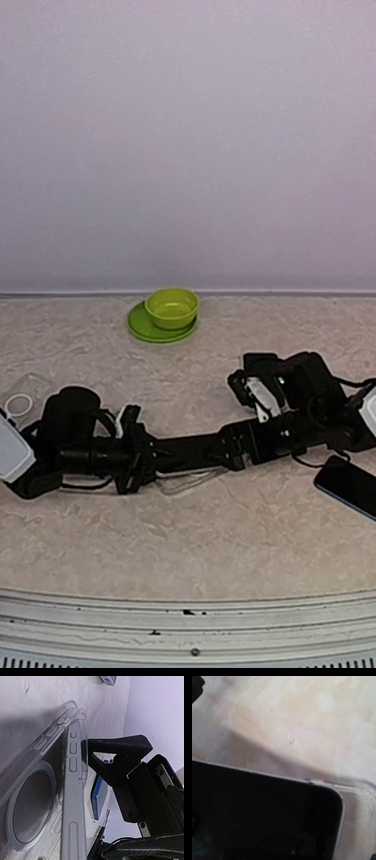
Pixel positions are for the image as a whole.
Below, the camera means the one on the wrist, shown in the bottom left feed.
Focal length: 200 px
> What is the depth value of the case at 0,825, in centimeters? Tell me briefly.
Measured from the camera, the case at 0,825 is 8.9 centimeters away.
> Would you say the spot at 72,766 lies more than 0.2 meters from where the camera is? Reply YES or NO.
NO.
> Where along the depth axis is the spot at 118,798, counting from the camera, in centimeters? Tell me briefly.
From where the picture was taken, the spot at 118,798 is about 22.2 centimeters away.
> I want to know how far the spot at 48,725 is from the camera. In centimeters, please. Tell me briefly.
In camera coordinates, the spot at 48,725 has a depth of 11.8 centimeters.
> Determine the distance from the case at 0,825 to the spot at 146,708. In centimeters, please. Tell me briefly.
distance from the case at 0,825 to the spot at 146,708 is roughly 65.9 centimeters
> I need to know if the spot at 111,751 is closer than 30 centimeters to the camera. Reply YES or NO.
YES.
